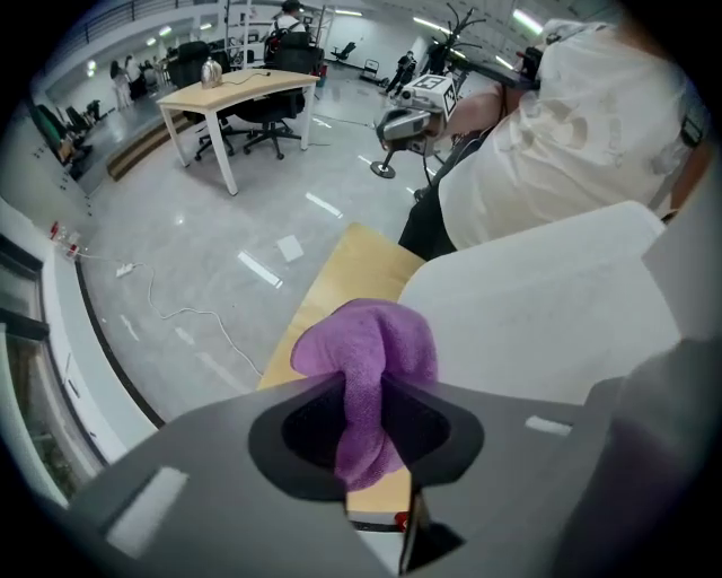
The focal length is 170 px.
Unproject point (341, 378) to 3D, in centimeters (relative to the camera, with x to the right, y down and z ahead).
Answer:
(-1.1, 5.3, 9.1)

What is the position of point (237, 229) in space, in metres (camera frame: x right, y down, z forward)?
(-0.892, -0.417, 1.047)

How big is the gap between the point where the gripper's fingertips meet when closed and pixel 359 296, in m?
0.253

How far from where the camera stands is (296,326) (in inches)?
11.95

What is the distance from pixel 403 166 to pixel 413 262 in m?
2.024

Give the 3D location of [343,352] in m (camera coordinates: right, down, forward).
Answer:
(-0.011, 0.041, 0.102)

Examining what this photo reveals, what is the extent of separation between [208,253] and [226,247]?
0.460ft

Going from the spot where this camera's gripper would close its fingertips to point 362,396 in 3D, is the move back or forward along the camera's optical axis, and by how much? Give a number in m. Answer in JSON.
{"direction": "back", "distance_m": 0.022}

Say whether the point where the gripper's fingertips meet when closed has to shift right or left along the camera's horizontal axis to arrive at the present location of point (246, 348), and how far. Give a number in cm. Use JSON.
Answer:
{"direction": "left", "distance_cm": 67.7}

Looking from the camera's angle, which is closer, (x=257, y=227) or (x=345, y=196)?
(x=257, y=227)

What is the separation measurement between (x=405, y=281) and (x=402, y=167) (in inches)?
80.71

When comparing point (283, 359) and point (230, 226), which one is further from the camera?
point (230, 226)

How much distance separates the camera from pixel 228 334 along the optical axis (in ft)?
2.795

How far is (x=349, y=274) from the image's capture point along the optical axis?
1.212 feet

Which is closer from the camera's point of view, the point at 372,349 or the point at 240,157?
the point at 372,349

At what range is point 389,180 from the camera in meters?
1.643

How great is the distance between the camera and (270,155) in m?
1.328

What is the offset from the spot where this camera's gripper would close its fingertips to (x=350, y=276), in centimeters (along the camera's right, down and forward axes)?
(-3.0, -7.8, 25.9)

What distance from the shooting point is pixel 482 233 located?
1.055 feet

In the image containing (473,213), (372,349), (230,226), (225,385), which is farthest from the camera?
(230,226)

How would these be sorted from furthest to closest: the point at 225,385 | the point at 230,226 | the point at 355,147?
the point at 355,147
the point at 230,226
the point at 225,385

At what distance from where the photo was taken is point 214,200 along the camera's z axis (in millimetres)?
1049

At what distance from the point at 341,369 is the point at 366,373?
1.5cm

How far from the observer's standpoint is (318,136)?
5.281ft

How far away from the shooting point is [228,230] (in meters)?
1.025

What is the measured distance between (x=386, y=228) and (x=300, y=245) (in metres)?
0.717

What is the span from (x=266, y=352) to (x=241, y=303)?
342 mm
